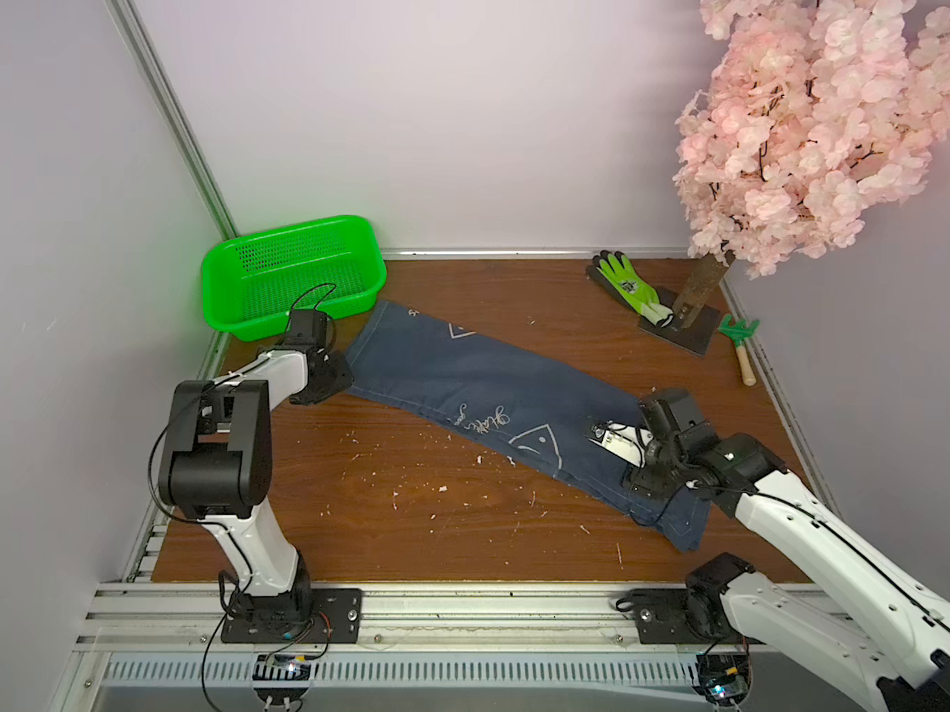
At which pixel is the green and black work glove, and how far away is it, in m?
(650, 304), 1.104 m
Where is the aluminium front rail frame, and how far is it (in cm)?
(410, 632), 74.3 cm
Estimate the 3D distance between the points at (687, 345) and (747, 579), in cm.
50.7
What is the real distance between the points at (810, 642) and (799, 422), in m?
0.578
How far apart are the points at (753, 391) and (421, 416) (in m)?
0.652
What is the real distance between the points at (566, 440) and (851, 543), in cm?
46.7
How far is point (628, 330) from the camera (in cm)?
109.9
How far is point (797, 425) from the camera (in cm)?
99.6
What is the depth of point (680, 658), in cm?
71.6
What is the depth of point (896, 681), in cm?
45.7
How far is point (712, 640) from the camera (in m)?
0.718
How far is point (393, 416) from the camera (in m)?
0.970
